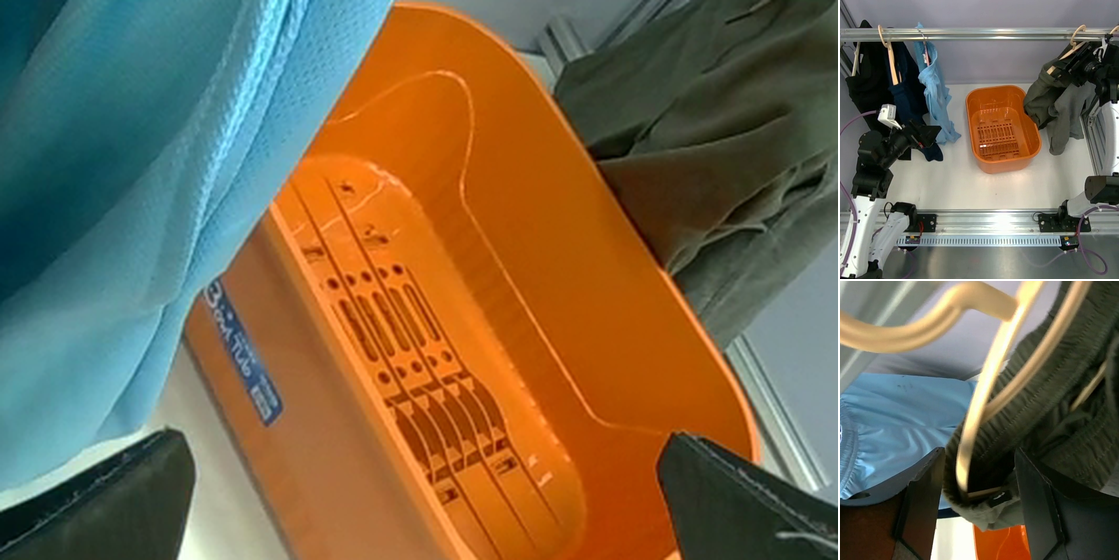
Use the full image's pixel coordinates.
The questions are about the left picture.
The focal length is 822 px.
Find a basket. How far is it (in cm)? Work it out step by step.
Pixel: (645, 362)
Edge pixels: (254, 482), (632, 227)
Size in pixels = sqrt((632 - 254)^2 + (482 - 227)^2) = 456 px
Physical size: about 29.7 cm
Depth = focal length * physical size / size in pixels = 822 * 29.7 / 456 = 53.5 cm
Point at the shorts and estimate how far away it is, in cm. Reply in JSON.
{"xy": [773, 66], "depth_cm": 48.8}
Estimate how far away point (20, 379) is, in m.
0.252
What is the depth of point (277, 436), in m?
0.436
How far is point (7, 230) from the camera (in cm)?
23.2
